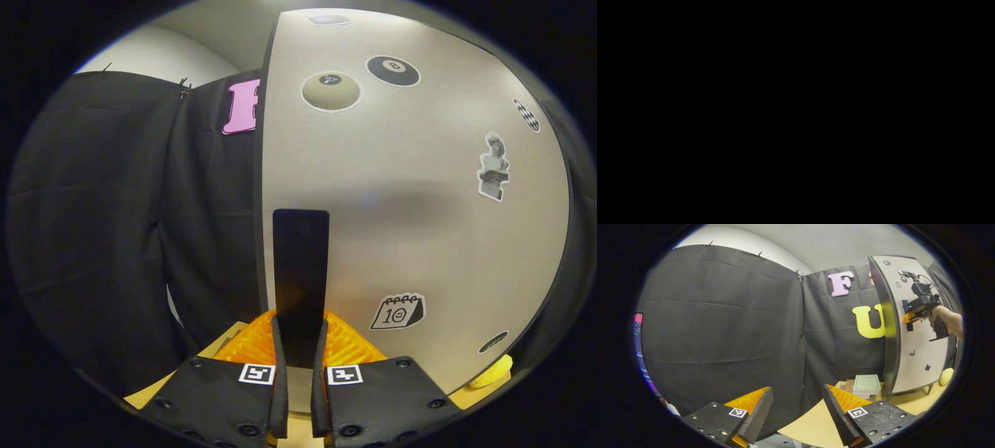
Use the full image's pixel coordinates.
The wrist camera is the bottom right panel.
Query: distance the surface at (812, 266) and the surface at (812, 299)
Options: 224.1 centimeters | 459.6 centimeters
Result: 224.1 centimeters
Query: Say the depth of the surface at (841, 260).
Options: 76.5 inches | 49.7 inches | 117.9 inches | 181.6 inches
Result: 76.5 inches
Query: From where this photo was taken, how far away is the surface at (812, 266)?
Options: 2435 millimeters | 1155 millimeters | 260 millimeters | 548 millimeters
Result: 2435 millimeters
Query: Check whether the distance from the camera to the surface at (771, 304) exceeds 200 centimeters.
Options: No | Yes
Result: No
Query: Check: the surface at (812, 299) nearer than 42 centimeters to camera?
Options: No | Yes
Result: No
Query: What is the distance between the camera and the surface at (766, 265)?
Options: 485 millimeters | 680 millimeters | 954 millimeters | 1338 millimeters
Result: 954 millimeters
